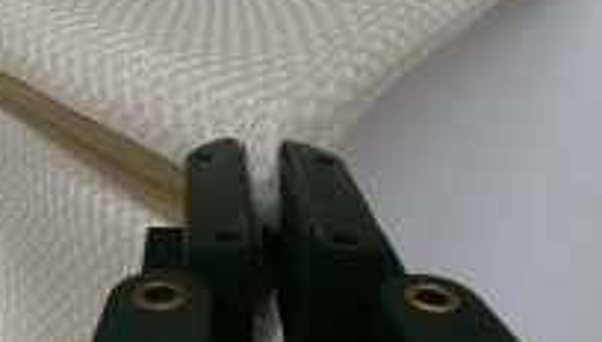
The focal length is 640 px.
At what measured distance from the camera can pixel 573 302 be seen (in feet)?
0.590

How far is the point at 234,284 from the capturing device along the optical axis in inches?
3.04

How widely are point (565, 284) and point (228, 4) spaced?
0.393 feet

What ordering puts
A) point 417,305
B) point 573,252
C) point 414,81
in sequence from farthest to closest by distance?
point 414,81 → point 573,252 → point 417,305

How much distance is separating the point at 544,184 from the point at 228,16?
10.6 centimetres

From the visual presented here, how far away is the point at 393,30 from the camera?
161mm

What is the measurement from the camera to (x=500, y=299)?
17.9 cm

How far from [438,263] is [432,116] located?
0.055 m

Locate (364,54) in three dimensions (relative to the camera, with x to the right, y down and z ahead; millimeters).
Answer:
(13, -26, 145)

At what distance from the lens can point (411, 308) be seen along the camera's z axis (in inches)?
2.79

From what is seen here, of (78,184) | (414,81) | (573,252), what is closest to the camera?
(78,184)

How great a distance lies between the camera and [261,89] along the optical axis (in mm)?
123

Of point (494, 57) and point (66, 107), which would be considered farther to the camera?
point (494, 57)

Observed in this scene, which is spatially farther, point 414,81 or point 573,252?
point 414,81

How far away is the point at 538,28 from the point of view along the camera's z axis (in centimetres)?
24.6

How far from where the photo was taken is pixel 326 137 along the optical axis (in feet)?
0.405

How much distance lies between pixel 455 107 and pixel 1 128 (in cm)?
14.3

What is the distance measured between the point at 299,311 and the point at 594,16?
213mm

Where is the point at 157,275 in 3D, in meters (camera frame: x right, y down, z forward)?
(-0.017, 0.012, 0.072)

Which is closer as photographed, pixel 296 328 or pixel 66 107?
pixel 296 328

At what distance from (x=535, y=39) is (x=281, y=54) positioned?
133 millimetres

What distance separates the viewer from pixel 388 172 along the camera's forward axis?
0.204 meters

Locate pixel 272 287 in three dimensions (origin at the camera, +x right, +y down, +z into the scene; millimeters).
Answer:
(-5, 18, 100)
